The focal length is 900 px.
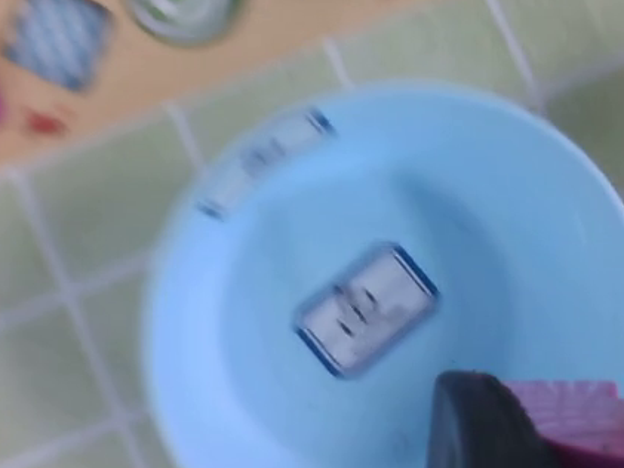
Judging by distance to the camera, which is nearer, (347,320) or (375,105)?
(375,105)

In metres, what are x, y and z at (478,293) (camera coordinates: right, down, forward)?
(0.046, 0.017, 0.256)

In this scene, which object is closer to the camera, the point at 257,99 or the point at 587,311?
the point at 587,311

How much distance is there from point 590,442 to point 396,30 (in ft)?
0.60

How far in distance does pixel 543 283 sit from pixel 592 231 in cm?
2.3

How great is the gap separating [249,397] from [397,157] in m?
0.08

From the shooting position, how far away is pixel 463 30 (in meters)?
0.27

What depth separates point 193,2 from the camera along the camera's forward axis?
0.846 ft

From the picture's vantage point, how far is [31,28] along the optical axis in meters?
0.25

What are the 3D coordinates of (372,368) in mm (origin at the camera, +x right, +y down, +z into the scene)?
(17, 38, 255)

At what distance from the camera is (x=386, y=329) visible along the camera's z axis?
0.26m

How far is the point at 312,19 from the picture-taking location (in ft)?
0.86

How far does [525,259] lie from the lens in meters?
0.25

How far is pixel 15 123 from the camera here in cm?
25.0

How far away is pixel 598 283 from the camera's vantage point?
23.0 cm

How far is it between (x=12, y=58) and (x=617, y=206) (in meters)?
0.17

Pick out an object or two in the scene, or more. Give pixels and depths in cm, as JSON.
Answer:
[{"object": "light blue bowl", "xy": [217, 378], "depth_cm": 24.4}, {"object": "board", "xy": [98, 80], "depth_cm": 25.4}]
